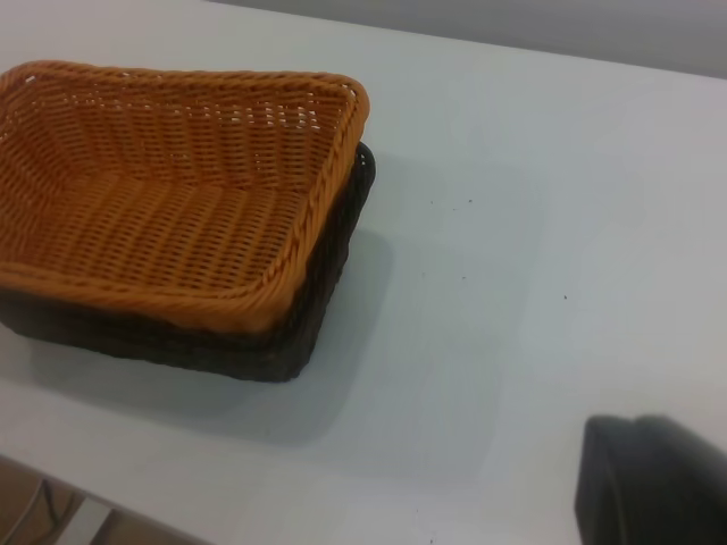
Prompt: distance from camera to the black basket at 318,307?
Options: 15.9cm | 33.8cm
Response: 33.8cm

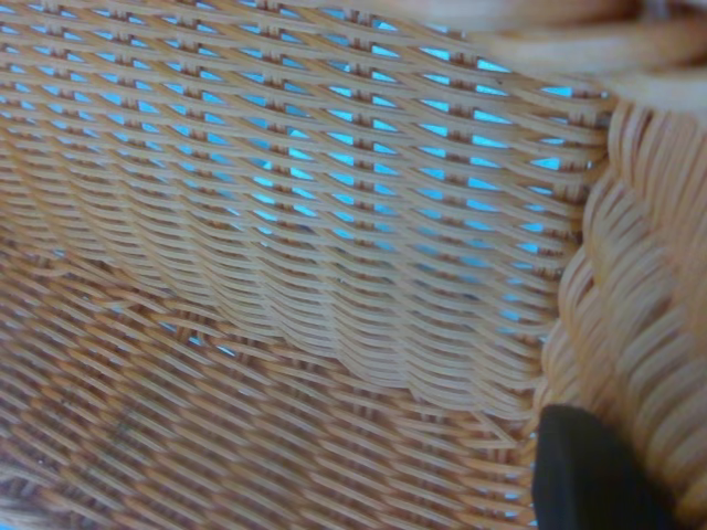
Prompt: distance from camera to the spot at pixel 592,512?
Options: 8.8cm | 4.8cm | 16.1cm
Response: 8.8cm

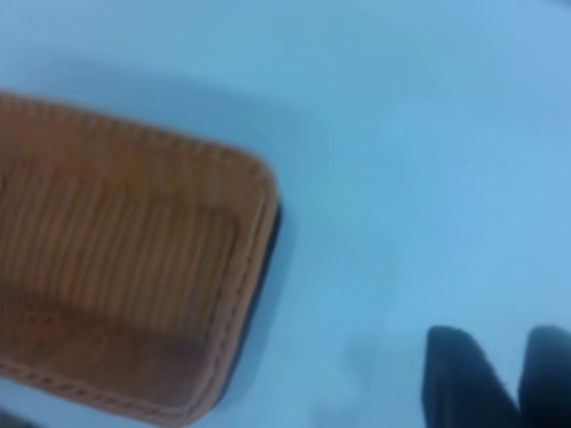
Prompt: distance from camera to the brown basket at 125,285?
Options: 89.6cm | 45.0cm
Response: 45.0cm

